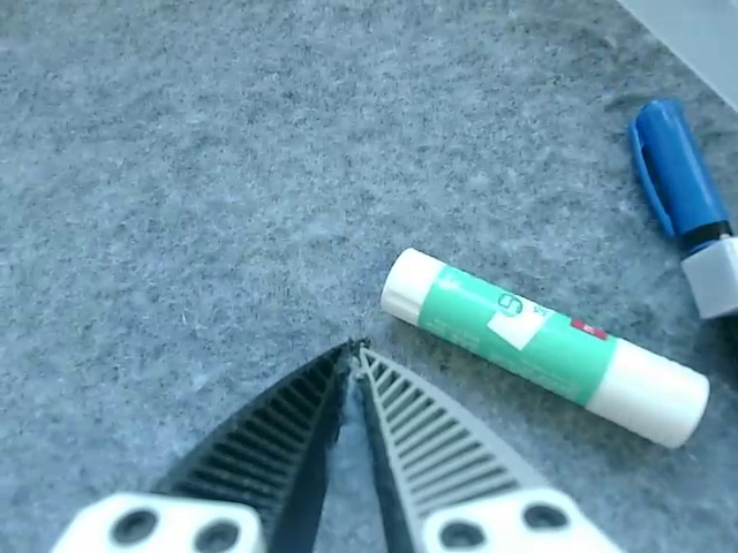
Depth comparison between the glue stick at (542, 346) and the surface at (178, 257): which is farther? Tell me briefly. The surface at (178, 257).
Depth comparison between the surface at (14, 267) and the surface at (391, 459): which is farther? Tell me briefly. The surface at (14, 267).
Depth comparison between the surface at (653, 384) and the surface at (49, 417): which is farther? Tell me briefly. The surface at (49, 417).
